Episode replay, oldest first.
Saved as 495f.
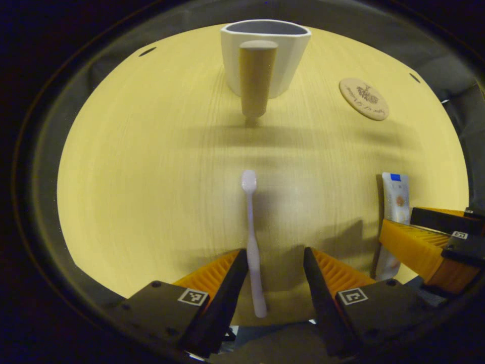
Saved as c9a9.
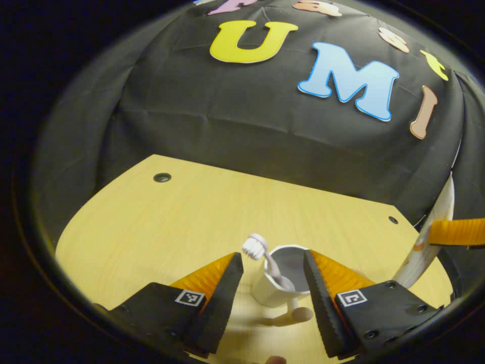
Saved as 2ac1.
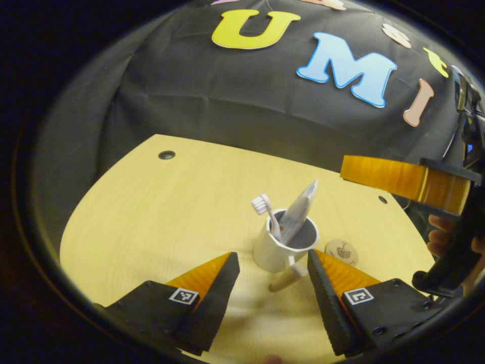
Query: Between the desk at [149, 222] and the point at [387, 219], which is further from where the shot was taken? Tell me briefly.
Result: The point at [387, 219] is further away.
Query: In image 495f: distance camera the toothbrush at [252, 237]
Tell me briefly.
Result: That's 5.4 inches.
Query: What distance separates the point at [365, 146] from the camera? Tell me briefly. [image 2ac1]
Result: 22.2 inches or so.
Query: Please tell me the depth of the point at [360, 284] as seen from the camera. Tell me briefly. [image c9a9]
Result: The camera is 2.4 inches from the point at [360, 284].
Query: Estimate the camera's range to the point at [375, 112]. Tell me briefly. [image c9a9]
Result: Maybe 17.0 inches.
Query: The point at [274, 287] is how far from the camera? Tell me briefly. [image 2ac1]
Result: I'd say 8.4 inches.
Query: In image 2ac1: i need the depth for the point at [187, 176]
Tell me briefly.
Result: About 18.8 inches from the camera.
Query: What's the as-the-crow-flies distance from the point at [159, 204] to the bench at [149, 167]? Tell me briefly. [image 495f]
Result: Best guess: 2.0 inches.
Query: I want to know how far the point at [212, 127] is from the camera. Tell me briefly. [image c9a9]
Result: It's about 24.4 inches away.
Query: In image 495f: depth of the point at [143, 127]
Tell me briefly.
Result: The camera is 6.9 inches from the point at [143, 127].
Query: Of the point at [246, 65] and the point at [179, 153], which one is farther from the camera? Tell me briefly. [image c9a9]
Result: The farther one is the point at [179, 153].
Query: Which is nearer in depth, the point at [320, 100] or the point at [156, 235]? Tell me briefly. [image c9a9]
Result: The point at [156, 235] is the nearer one.
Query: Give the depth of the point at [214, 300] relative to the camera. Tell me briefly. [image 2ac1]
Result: 2.9 inches.
